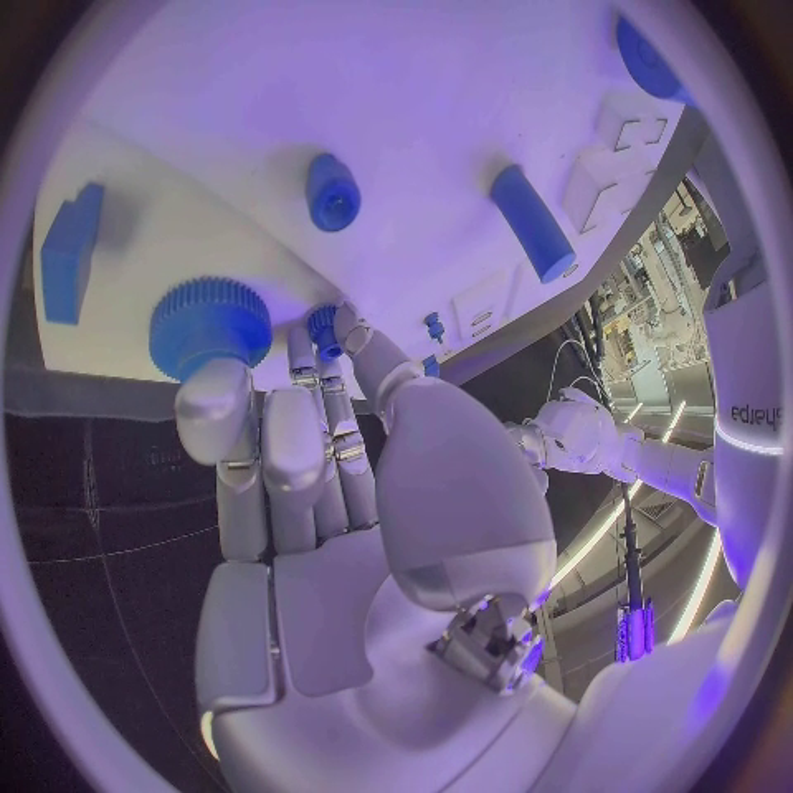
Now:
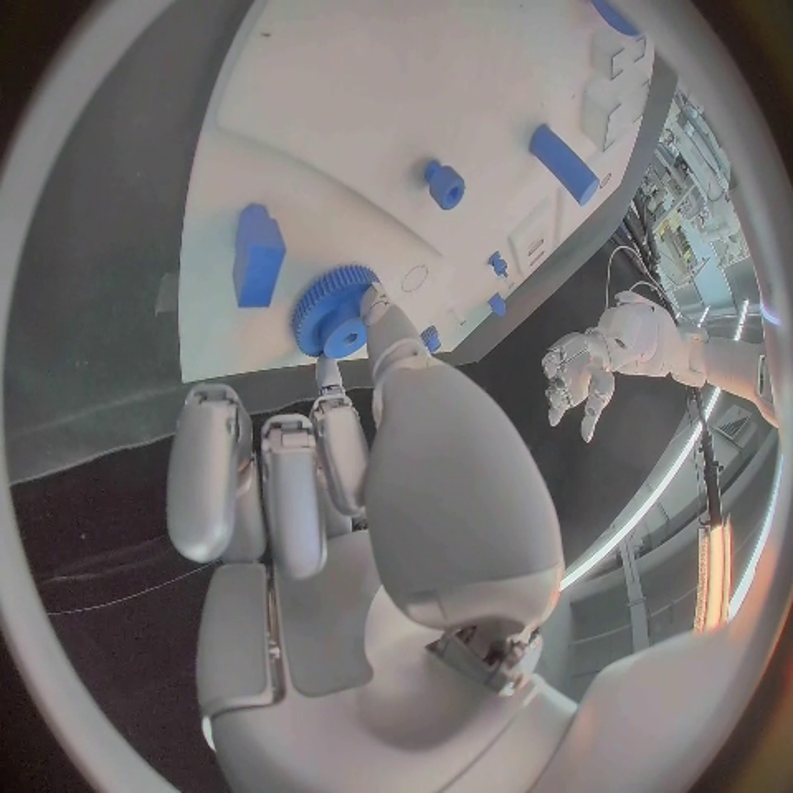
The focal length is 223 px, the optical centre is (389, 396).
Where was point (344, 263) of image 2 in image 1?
[213, 276]
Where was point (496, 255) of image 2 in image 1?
[434, 316]
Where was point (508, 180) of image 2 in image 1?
[455, 227]
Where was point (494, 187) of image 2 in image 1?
[434, 230]
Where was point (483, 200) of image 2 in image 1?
[415, 243]
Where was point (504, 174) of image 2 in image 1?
[451, 216]
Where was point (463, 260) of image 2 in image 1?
[389, 312]
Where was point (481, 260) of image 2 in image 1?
[415, 317]
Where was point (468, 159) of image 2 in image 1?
[393, 173]
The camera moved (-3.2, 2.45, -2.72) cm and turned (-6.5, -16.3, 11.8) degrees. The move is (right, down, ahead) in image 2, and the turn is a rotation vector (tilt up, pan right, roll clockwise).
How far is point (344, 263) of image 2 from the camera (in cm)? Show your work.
Same point in image 1: (213, 276)
Lens distortion: too large to triangulate
Depth ≈ 11.1 cm
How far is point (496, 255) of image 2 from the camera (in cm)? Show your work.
Same point in image 1: (434, 316)
Lens distortion: too large to triangulate
Depth ≈ 18.5 cm
